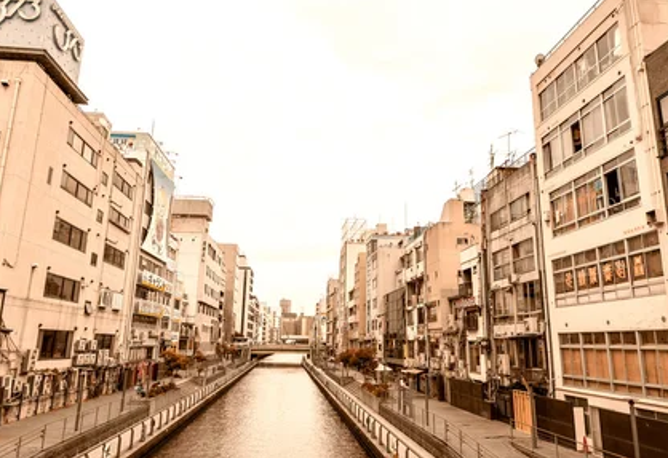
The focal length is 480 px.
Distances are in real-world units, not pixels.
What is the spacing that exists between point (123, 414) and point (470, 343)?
2496 centimetres

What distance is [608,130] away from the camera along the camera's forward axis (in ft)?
67.0

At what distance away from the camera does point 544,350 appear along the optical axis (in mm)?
25786

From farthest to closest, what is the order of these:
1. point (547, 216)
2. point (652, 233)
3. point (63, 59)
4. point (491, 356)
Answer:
point (63, 59), point (491, 356), point (547, 216), point (652, 233)

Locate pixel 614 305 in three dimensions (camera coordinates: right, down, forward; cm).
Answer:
(1204, 329, 1935)

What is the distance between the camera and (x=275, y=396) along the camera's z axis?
59.8 meters

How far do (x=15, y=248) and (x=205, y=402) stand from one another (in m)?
21.7

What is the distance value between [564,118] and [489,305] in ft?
48.4

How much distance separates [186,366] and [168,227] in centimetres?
1809

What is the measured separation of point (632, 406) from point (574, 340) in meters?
7.34

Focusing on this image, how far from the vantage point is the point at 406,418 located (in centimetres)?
2884

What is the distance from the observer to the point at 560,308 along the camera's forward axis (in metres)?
23.6

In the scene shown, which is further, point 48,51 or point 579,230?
point 48,51

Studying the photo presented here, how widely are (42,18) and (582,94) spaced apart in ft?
120

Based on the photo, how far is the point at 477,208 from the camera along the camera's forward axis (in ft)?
171

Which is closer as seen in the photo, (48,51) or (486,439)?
(486,439)

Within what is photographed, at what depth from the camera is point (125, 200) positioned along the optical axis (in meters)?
52.1

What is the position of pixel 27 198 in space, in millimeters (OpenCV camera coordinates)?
(-19872, -1950, 34608)

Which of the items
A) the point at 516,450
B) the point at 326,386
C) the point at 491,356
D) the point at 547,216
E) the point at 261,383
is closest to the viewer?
the point at 516,450

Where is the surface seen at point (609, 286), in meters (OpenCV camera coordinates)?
(12.15, 2.53, 19.91)

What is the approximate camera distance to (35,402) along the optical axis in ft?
113

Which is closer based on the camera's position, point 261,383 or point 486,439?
point 486,439

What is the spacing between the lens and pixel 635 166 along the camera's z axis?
18529mm
